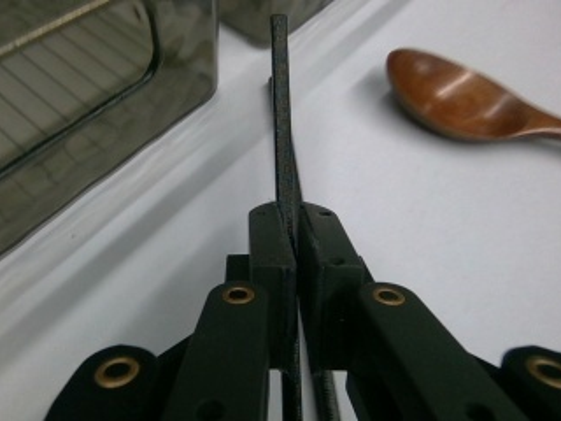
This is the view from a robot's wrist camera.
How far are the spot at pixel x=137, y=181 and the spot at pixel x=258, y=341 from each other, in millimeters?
105 mm
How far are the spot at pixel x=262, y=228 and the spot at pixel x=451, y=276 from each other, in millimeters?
84 mm
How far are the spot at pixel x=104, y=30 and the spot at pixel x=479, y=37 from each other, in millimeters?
196 mm
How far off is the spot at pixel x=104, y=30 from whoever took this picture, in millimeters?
104 mm
